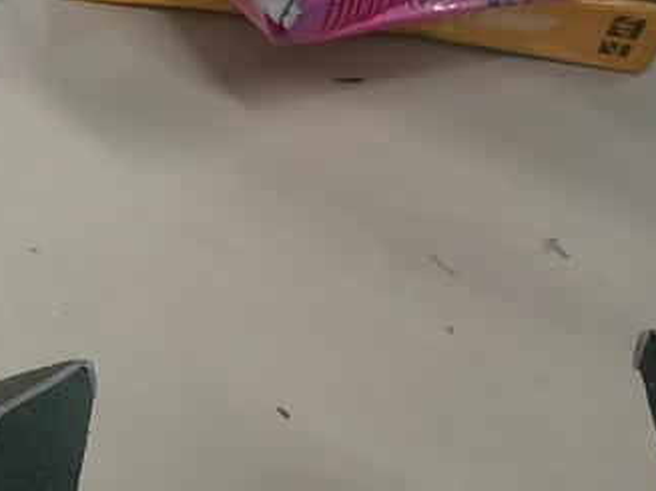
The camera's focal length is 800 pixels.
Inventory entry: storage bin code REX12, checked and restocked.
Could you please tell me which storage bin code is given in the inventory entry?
The storage bin code is REX12.
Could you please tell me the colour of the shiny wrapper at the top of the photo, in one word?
Pink
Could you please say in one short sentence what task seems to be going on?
A gripper seems to be approaching some items resting on a surface, perhaps to pick one up.
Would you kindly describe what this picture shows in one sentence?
The picture shows a pale, scuffed surface with a shiny pink package and a yellow-orange item at the top edge, and dark gripper fingertips at the lower left and right.
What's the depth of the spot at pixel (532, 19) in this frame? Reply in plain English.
The spot at pixel (532, 19) appears at a camera distance of 29.4 cm.
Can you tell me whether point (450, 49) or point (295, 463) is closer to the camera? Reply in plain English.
Of point (450, 49) and point (295, 463), the lower depth value goes to point (295, 463).
